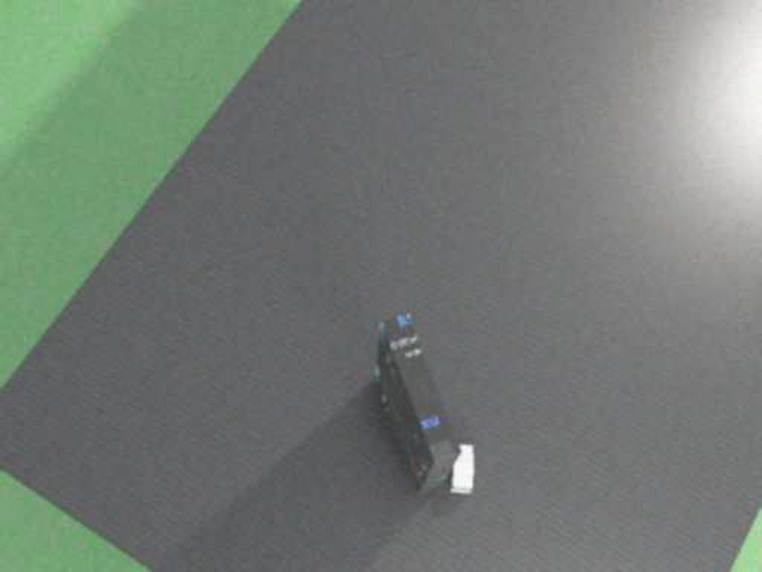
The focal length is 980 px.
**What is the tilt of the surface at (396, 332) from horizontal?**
~0 degrees

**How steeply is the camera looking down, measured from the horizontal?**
~71 degrees

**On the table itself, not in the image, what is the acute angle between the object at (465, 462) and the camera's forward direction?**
~0 degrees

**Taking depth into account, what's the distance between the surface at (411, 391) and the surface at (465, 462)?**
~23.4 centimetres

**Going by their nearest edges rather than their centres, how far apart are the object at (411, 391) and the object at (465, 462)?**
~1.2 centimetres

